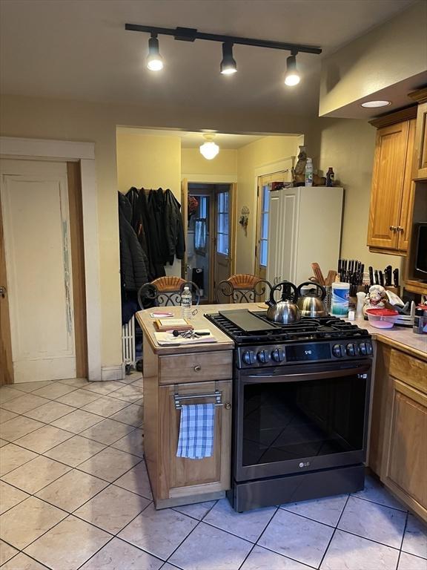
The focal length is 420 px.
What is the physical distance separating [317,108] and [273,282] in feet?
5.24

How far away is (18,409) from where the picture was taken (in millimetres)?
3332

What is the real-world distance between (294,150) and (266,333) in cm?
291

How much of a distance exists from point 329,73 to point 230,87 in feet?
2.76

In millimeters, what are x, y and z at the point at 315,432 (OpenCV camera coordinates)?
(530, 765, 2188)

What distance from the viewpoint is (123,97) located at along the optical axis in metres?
3.40

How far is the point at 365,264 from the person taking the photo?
10.8ft

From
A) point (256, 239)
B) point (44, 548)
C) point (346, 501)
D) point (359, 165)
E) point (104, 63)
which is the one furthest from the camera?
point (256, 239)

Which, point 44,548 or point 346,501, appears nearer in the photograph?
point 44,548

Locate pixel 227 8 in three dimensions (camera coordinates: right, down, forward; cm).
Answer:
(7, -131, 199)

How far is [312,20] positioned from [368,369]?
180cm

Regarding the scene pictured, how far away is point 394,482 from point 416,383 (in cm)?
59

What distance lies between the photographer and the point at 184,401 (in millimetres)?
2029

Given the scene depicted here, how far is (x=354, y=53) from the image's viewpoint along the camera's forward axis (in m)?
2.38

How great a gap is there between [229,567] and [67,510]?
0.90 metres

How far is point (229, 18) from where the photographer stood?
2.09m

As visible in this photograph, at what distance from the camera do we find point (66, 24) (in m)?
2.17

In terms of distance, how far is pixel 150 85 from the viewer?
3.11m

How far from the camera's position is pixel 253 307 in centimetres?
287

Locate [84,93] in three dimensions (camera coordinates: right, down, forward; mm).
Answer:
(-1022, -1508, 3324)

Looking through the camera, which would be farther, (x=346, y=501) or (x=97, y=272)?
(x=97, y=272)

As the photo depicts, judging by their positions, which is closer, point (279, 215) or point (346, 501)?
point (346, 501)

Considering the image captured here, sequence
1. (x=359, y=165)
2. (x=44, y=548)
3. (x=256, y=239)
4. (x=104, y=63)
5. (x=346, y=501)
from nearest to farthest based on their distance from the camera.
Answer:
(x=44, y=548) → (x=346, y=501) → (x=104, y=63) → (x=359, y=165) → (x=256, y=239)
